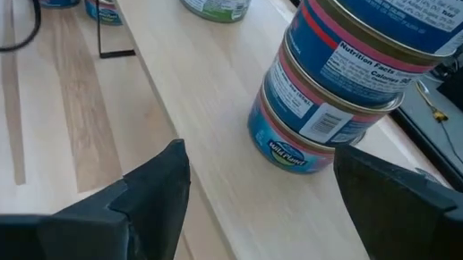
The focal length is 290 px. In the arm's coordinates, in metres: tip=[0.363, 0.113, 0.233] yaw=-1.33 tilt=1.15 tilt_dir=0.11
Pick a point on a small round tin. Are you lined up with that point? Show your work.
Small round tin: at (303, 156)
Spot straight below the gripper: below the picture
Offset right in the picture ≈ 0.055 m
Offset up in the picture ≈ 0.050 m
Picture right, in the arm's axes = (cos(yaw), sin(yaw)) = (cos(-1.33), sin(-1.33)) = (0.238, -0.971)
Picture up, in the arm's axes = (-sin(yaw), cos(yaw)) = (0.971, 0.238)
Move = offset right × picture right + offset up × picture up = 0.055 × (0.238, -0.971) + 0.050 × (0.971, 0.238) = (0.062, -0.042) m
Goal = tip + move = (0.363, 0.113) + (0.062, -0.042) = (0.425, 0.071) m
Distance to move = √(0.062² + (-0.042)²) = 0.075 m
Lined up (within 0.02 m)? 0.075 ≥ 0.02, so no
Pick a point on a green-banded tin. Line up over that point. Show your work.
Green-banded tin: at (219, 8)
Spot straight below the gripper: below the picture
Offset right in the picture ≈ -0.013 m
Offset up in the picture ≈ 0.223 m
Picture right, in the arm's axes = (cos(yaw), sin(yaw)) = (cos(-1.33), sin(-1.33)) = (0.238, -0.971)
Picture up, in the arm's axes = (-sin(yaw), cos(yaw)) = (0.971, 0.238)
Move = offset right × picture right + offset up × picture up = -0.013 × (0.238, -0.971) + 0.223 × (0.971, 0.238) = (0.213, 0.066) m
Goal = tip + move = (0.363, 0.113) + (0.213, 0.066) = (0.576, 0.179) m
Distance to move = √(0.213² + 0.066²) = 0.223 m
Lined up to begin with (within 0.02 m)? 0.223 ≥ 0.02, so no
